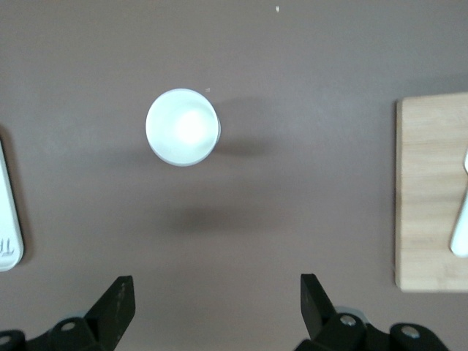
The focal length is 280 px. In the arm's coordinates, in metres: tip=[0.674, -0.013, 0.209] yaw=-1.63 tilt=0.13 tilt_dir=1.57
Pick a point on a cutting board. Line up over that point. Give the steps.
Cutting board: pixel (431, 122)
Where the gripper would land: (246, 202)
Gap right in the picture ≈ 0.213 m
Gap up in the picture ≈ 0.100 m
Picture right, in the arm's axes = (cos(yaw), sin(yaw)) = (cos(-1.63), sin(-1.63)) = (-0.059, -0.998)
Picture up, in the arm's axes = (-sin(yaw), cos(yaw)) = (0.998, -0.059)
Move = gap right × picture right + gap up × picture up = 0.213 × (-0.059, -0.998) + 0.100 × (0.998, -0.059) = (0.087, -0.218) m
Goal = tip + move = (0.674, -0.013) + (0.087, -0.218) = (0.761, -0.231) m
Distance to move = √(0.087² + (-0.218)²) = 0.235 m
Lined up before the move (within 0.02 m)? 0.235 ≥ 0.02, so no
